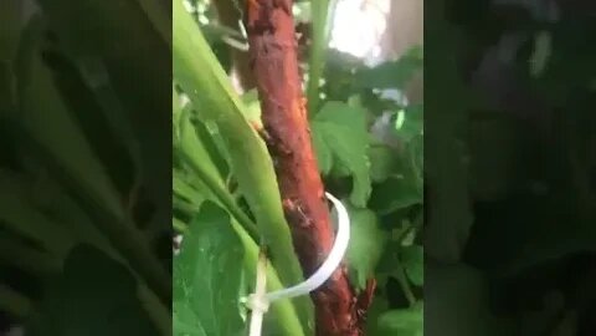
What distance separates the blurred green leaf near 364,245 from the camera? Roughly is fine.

24 inches

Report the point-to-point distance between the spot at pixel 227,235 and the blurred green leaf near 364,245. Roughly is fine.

2 inches

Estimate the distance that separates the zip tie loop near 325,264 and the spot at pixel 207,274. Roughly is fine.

2 inches

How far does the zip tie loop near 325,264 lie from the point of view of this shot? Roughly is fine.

24 inches

